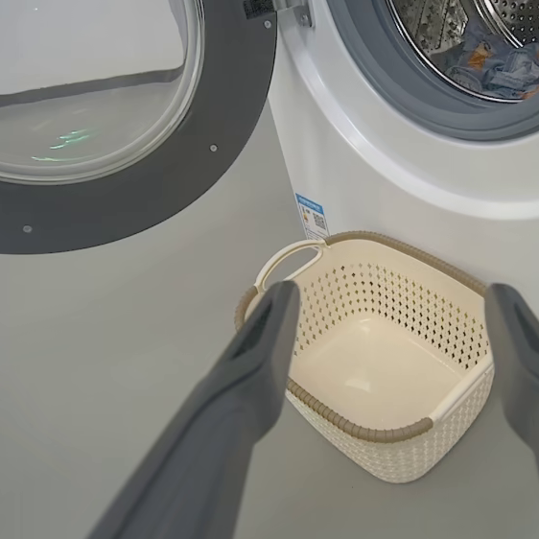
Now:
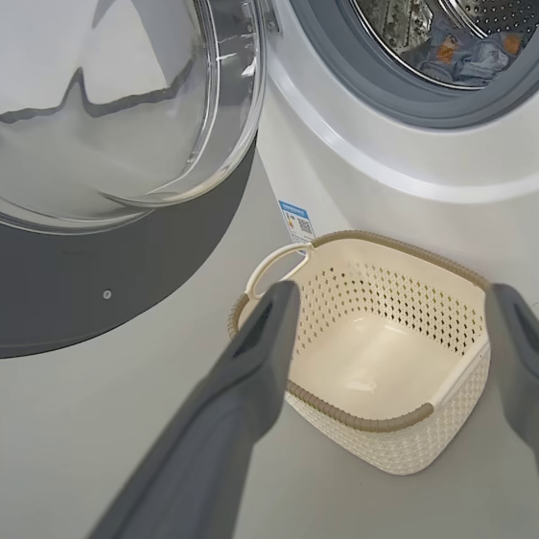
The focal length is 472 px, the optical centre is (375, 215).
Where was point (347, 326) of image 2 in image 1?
[353, 326]
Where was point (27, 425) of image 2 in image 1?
[31, 393]
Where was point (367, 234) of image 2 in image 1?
[381, 237]
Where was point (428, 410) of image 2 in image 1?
[427, 424]
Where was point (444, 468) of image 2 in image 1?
[438, 480]
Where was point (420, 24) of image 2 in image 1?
[454, 27]
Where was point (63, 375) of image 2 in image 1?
[70, 347]
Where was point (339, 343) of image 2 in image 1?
[343, 342]
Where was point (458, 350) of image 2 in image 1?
[462, 362]
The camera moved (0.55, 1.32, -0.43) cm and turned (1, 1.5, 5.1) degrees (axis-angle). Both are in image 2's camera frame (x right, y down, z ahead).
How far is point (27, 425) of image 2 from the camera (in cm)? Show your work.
In image 1: (31, 393)
Lens distortion: too large to triangulate
Depth: about 60.0 cm
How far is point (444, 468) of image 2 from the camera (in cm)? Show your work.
In image 1: (438, 480)
Lens distortion: small
With the camera's turn undone = (438, 480) rotated by (-1, -1.5, -5.1) degrees = (450, 484)
Disparity in y = 484 - 468 = 16 px
Pixels from centre = 484 - 215 = 269 px
Depth = (focal length * move down - pixels from centre * move ahead) / disparity = (472 * 1.32 - 269 * (-0.43)) / 16 = (623.04 - (-115.67)) / 16 = 738.71 / 16 = 46.2 cm
